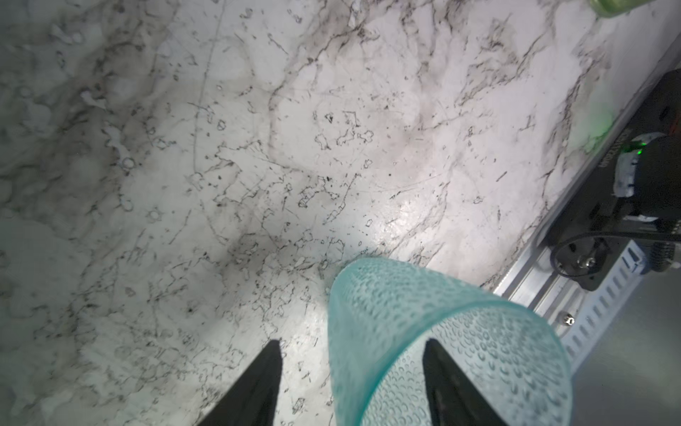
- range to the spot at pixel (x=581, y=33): 7.5 in
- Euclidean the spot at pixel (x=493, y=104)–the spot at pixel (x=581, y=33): 4.0 in
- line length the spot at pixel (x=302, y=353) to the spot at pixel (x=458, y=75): 8.1 in
